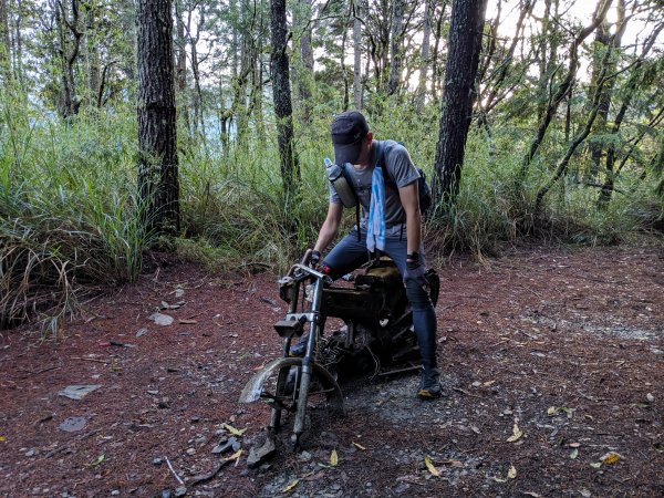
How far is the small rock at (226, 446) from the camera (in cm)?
261.1
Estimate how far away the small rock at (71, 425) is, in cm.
283.8
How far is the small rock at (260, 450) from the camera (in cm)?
243.4
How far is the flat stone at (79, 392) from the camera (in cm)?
320.9
